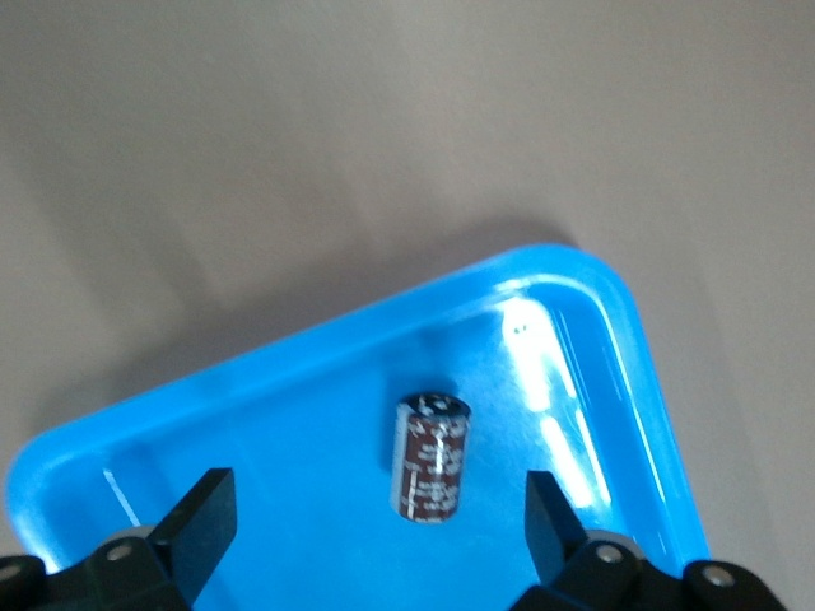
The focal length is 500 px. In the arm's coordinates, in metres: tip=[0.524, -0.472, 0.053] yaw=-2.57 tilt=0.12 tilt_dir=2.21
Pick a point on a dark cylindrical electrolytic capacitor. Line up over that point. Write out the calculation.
Dark cylindrical electrolytic capacitor: at (432, 458)
Spot straight below the gripper: (387, 424)
Gap right in the picture ≈ 0.019 m
Gap up in the picture ≈ -0.002 m
Picture right, in the arm's axes = (cos(yaw), sin(yaw)) = (cos(-2.57), sin(-2.57)) = (-0.841, -0.541)
Picture up, in the arm's axes = (-sin(yaw), cos(yaw)) = (0.541, -0.841)
Move = gap right × picture right + gap up × picture up = 0.019 × (-0.841, -0.541) + (-0.002) × (0.541, -0.841) = (-0.017, -0.009) m
Target = tip + move = (0.524, -0.472) + (-0.017, -0.009) = (0.507, -0.481) m
Distance to move = √((-0.017)² + (-0.009)²) = 0.019 m
Already lined up (within 0.02 m)? 0.019 < 0.02, so yes
